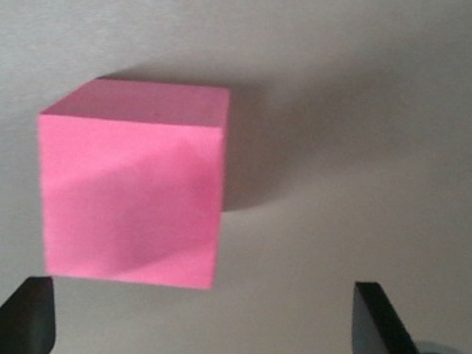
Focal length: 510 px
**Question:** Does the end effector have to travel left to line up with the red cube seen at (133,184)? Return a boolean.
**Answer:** true

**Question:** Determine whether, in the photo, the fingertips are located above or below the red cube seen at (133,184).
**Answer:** below

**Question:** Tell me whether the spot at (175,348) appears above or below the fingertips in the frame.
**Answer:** below

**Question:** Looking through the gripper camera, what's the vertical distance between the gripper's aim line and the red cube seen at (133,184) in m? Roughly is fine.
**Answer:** up 0.04 m

